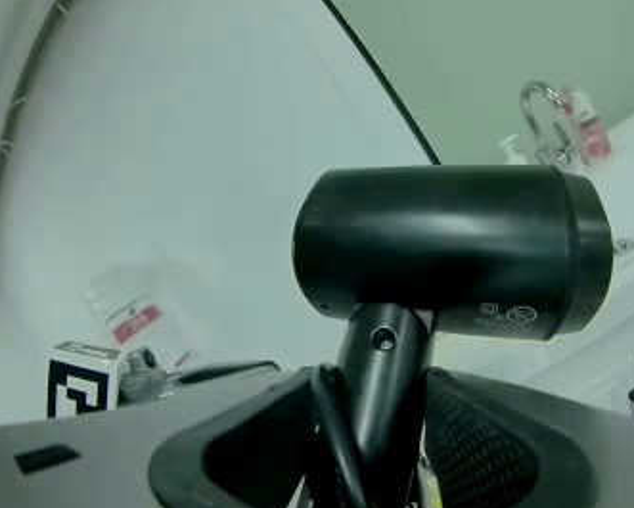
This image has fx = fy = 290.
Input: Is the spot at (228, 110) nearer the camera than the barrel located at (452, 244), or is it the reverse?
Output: barrel located at (452, 244)
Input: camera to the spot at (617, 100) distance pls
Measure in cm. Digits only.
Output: 52.2
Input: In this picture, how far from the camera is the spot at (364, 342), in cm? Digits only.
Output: 10.1
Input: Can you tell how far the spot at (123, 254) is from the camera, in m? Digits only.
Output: 1.191
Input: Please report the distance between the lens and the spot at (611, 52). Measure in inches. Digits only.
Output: 18.9
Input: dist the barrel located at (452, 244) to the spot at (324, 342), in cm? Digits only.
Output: 93.9
